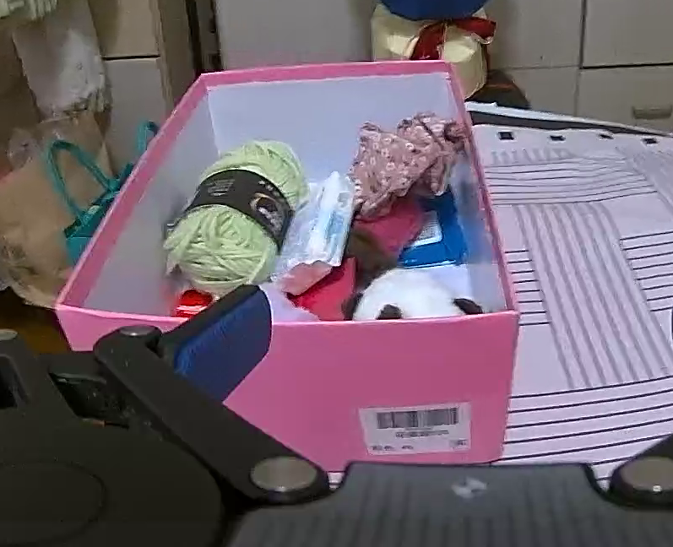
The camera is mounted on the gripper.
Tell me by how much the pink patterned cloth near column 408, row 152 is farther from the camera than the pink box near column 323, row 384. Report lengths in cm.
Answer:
10.8 centimeters
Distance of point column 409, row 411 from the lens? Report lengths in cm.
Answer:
28.4 centimeters
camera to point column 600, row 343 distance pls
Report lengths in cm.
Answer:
37.9 centimeters
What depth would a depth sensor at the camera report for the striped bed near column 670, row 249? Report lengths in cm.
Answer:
43.3 centimeters
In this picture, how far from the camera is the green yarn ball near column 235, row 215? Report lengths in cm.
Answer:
38.5 centimeters
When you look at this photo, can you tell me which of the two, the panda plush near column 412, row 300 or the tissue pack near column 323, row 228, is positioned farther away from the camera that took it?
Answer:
the tissue pack
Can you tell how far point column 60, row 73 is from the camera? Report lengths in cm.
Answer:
120.6 centimeters
